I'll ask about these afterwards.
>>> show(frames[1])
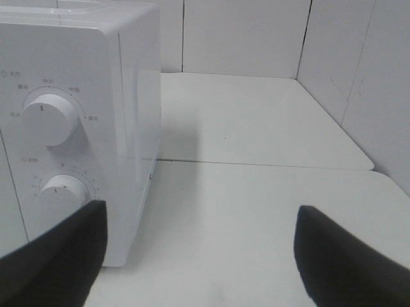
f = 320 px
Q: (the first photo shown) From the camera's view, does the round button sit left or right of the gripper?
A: Left
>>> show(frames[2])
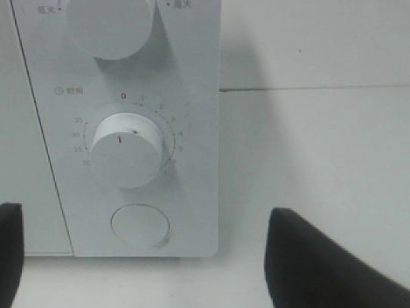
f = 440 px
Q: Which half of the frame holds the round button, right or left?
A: Left
